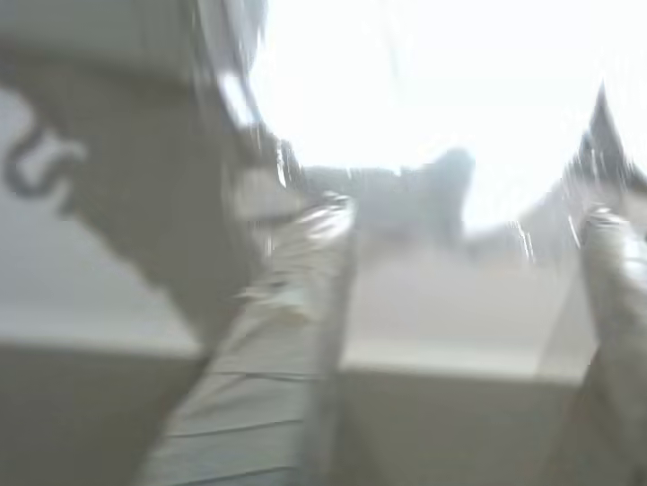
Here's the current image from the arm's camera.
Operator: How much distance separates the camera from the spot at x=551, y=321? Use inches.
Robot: 19.5 inches.
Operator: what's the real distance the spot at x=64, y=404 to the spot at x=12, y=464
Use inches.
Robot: 2.0 inches.
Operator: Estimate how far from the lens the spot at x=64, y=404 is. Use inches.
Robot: 17.4 inches.
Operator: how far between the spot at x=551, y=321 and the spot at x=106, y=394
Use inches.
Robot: 14.5 inches.
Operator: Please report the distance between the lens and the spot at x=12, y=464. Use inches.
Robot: 15.7 inches.
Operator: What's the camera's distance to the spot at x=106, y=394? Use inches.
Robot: 17.9 inches.
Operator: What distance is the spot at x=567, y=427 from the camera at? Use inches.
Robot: 19.9 inches.
